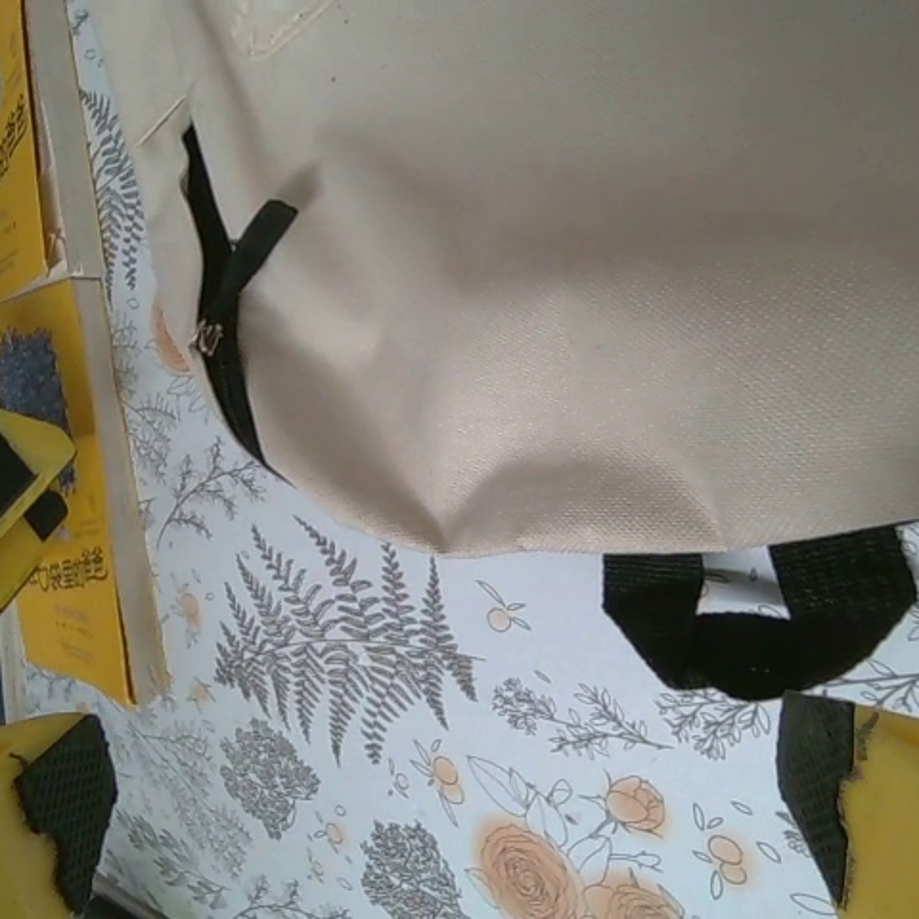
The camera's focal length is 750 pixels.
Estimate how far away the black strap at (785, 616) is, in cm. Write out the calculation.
Physical span ≈ 6.1 cm
Edges: (627, 633), (911, 603)
Span in pixels = √((911 - 627)² + (633 - 603)²) = 286 px
Depth = focal length × physical span / span in pixels = 750 × 6.1 / 286 = 16.0 cm
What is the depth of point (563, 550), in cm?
16.4
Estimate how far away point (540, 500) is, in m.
0.166
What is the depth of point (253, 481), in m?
0.304
